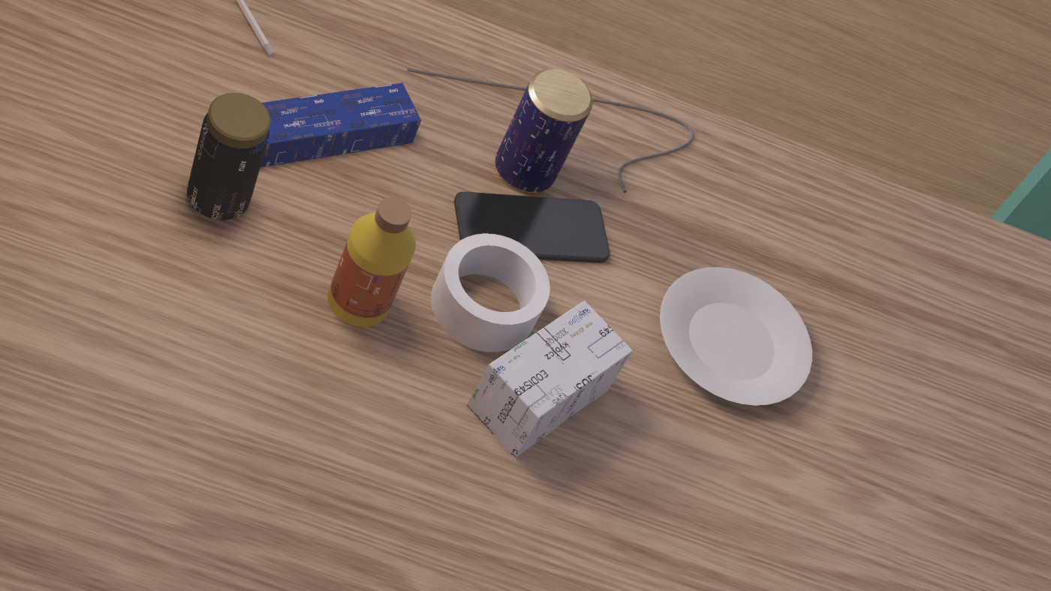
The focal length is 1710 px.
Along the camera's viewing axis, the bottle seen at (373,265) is 1.5 m out.
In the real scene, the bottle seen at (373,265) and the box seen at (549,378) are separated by 0.2 m, point to point.
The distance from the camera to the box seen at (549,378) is 1.5 m.
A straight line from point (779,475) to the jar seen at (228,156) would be 0.6 m long.
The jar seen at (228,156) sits 1.5 m from the camera.
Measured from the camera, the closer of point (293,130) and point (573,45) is point (293,130).
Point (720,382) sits 1.7 m from the camera.
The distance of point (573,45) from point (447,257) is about 1.7 m.
